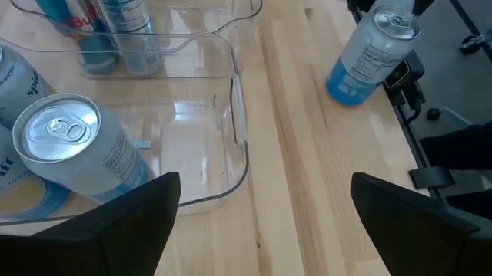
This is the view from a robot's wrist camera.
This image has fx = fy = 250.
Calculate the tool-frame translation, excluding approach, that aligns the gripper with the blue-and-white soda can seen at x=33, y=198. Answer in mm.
The gripper should go 193 mm to the left and 63 mm down.
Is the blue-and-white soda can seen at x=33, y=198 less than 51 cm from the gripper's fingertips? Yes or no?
yes
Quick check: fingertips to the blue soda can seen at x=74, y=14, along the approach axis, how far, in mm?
About 190 mm, forward only.
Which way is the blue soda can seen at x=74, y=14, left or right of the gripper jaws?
Pretty sure it's left.
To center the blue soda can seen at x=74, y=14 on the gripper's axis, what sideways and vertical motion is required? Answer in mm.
The sideways and vertical offset from the gripper's axis to the blue soda can seen at x=74, y=14 is 193 mm to the left and 91 mm up.
